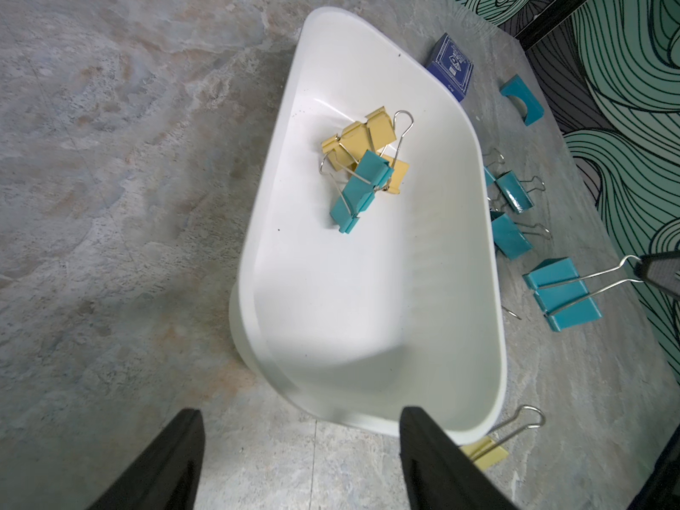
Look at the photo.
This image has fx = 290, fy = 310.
Prompt: What is the projected distance from the fingertips to the teal metal binder clip at 511,241 along the approach direction?
[A] 9.3 inches [B] 16.1 inches
Response: [A]

Prompt: Tell me the sideways distance I'd have to cover to line up with the teal metal binder clip at 511,241.
[A] left by 9.4 inches [B] right by 9.4 inches
Response: [B]

